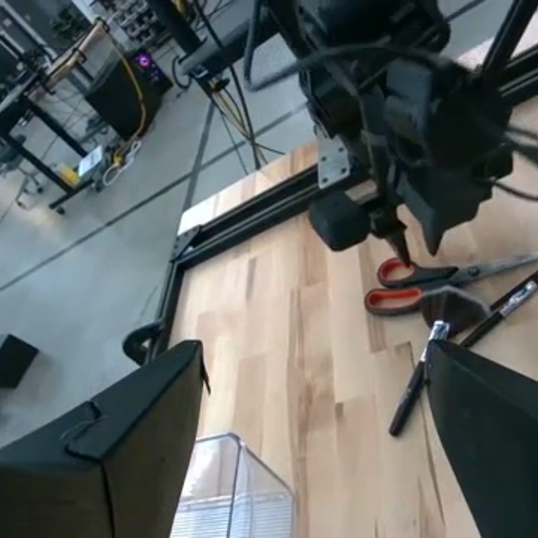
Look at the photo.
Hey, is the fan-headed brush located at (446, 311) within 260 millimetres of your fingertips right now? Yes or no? no
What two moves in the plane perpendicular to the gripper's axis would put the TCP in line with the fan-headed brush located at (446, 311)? 157 millimetres to the right and 138 millimetres down
